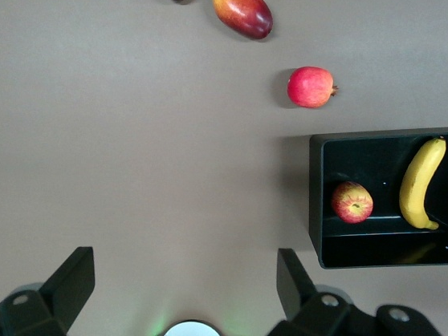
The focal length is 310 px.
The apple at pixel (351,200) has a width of 78 mm.
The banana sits 583 mm from the camera.
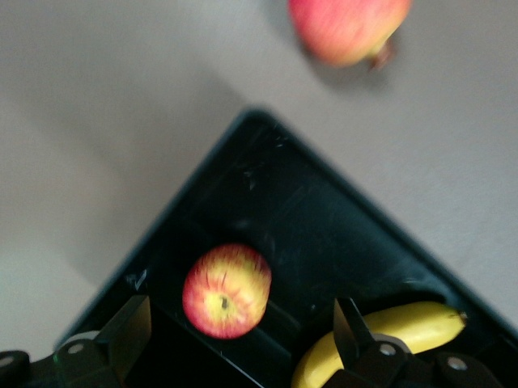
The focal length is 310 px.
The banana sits 266 mm from the camera.
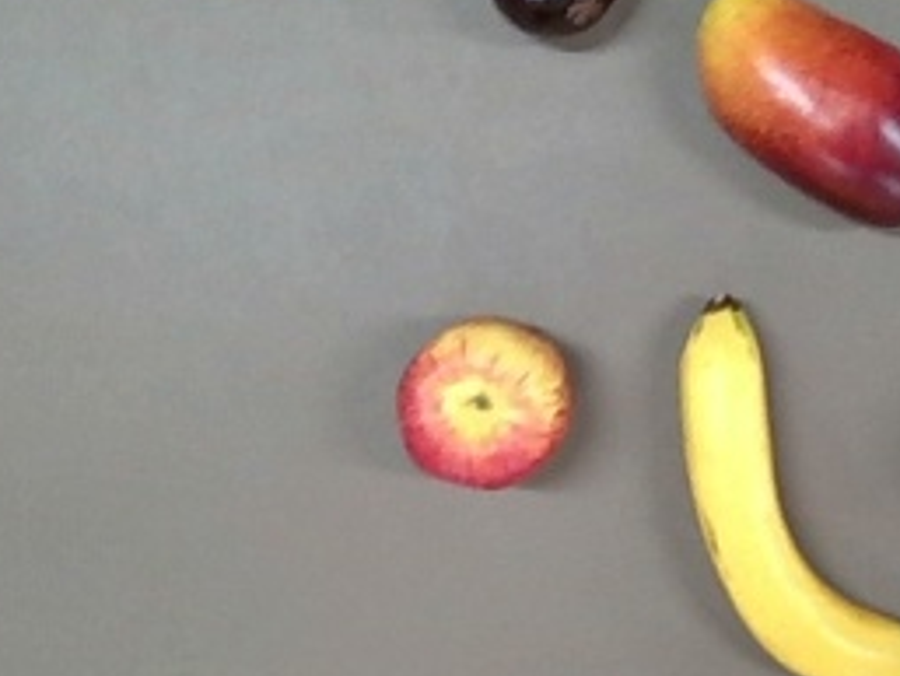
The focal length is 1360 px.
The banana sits 577 mm from the camera.
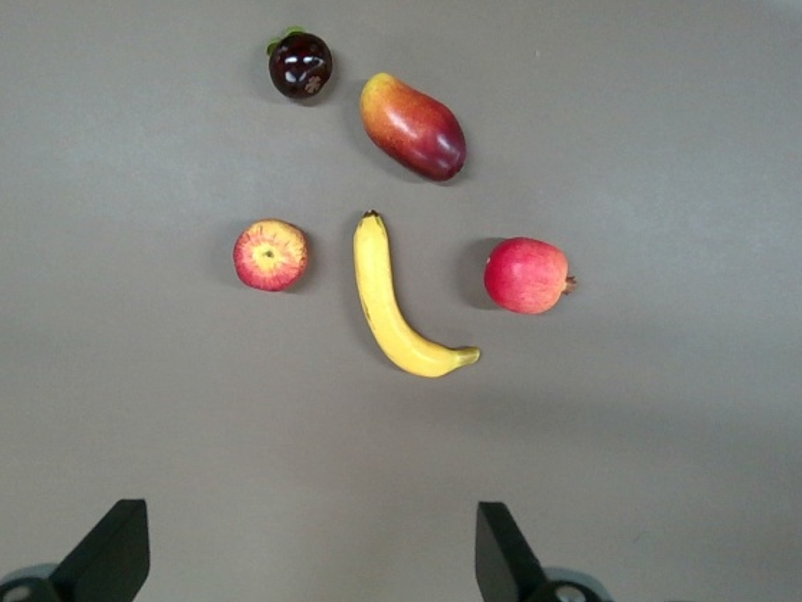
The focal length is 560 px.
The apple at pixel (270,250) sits 529 mm from the camera.
